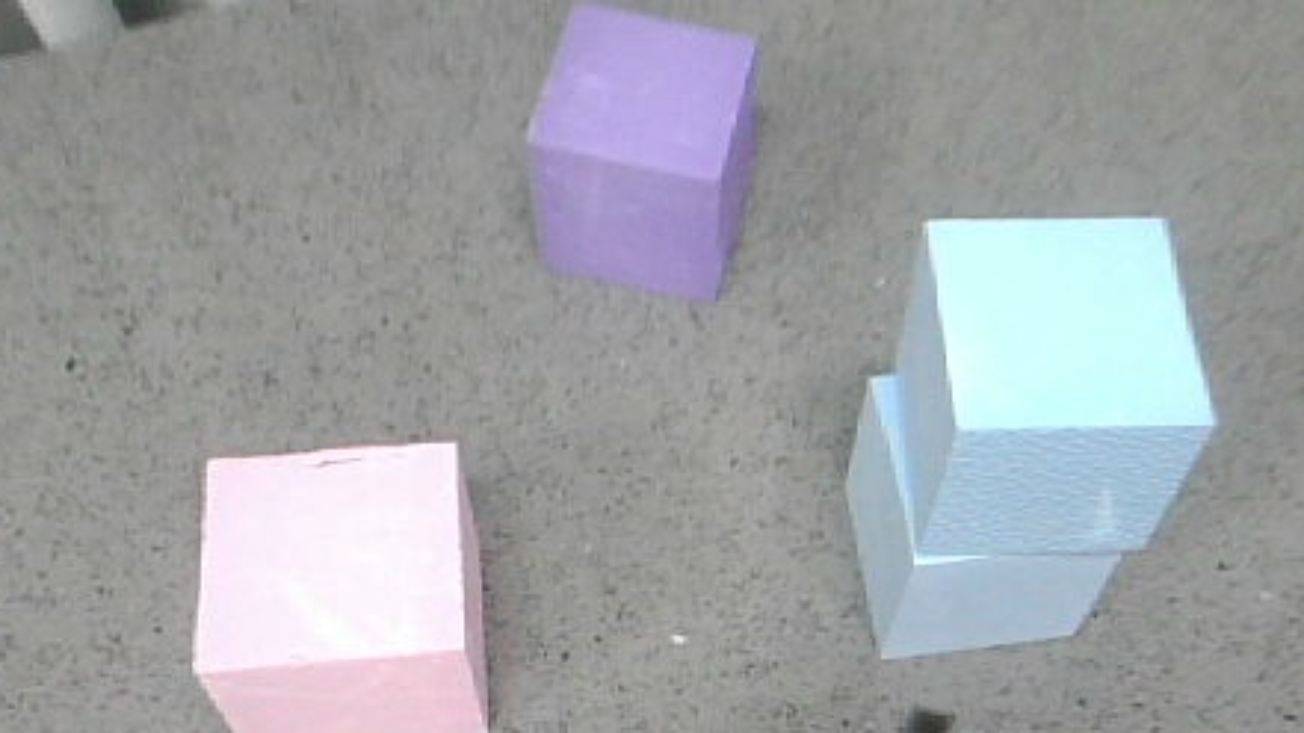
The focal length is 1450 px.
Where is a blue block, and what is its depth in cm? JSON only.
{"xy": [1057, 397], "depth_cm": 32.5}
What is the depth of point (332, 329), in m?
0.463
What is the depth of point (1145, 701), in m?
0.422
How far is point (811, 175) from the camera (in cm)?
51.4
